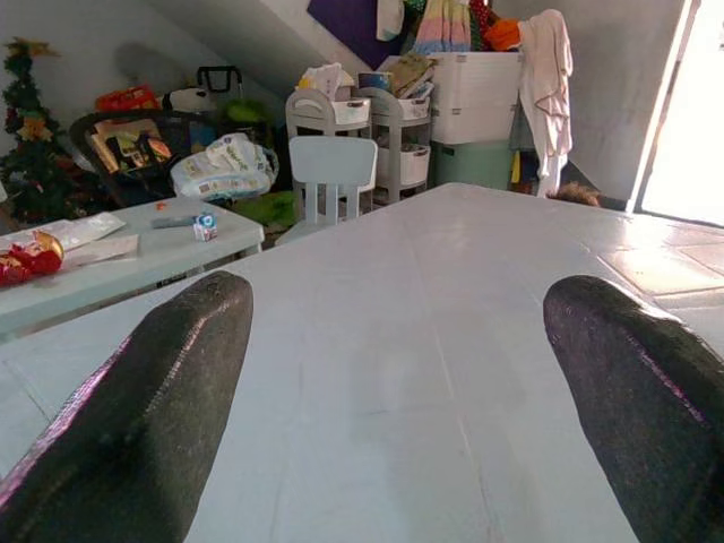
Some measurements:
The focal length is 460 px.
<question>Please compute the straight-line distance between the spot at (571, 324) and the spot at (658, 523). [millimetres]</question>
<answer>36 millimetres</answer>
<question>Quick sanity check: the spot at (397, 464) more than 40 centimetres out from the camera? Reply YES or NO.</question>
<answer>NO</answer>
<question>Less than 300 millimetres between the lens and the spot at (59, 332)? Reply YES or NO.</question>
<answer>NO</answer>
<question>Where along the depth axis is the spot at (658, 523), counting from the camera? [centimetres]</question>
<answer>6.9 centimetres</answer>
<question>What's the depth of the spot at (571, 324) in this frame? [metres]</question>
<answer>0.093 metres</answer>
